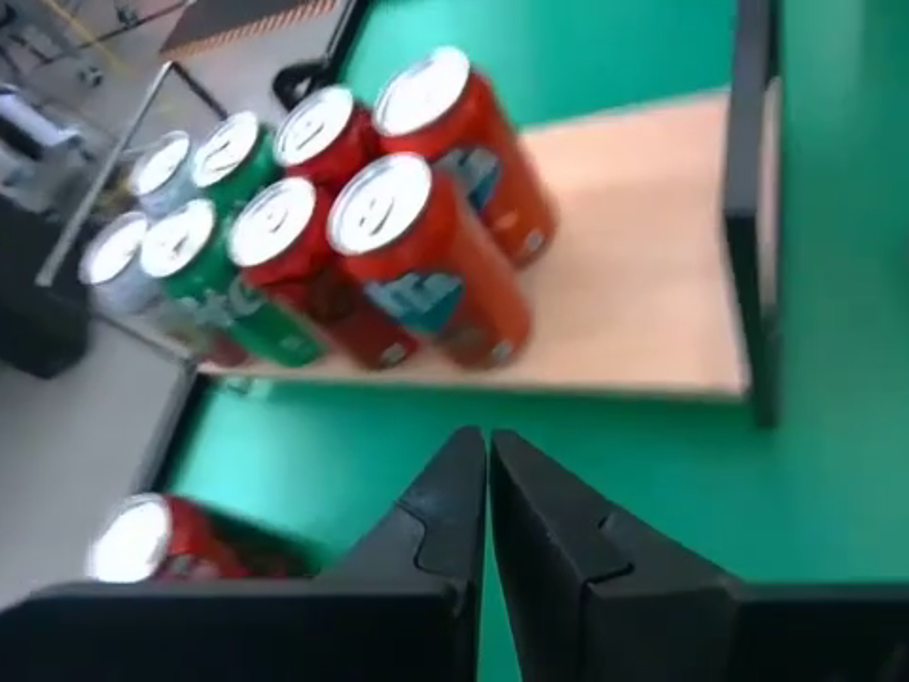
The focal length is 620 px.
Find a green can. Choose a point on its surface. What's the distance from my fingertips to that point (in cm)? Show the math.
Where the fingertips would meet: at (486, 454), depth ≈ 11.0 cm
Green can: at (186, 262), depth ≈ 34.3 cm
Forward = object depth - fingertip depth = 34.3 - 11.0 = 23.3 cm
Right of the fingertips ≈ -14.6 cm
Down from the fingertips ≈ -6.6 cm
Straight-line distance = √(forward² + right² + down²) = √(23.3² + (-14.6)² + (-6.6)²) = 28.3 cm
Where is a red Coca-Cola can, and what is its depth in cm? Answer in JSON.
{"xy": [156, 542], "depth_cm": 30.9}
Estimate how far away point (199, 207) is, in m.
0.358
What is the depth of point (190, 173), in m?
0.405
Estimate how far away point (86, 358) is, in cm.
234.3
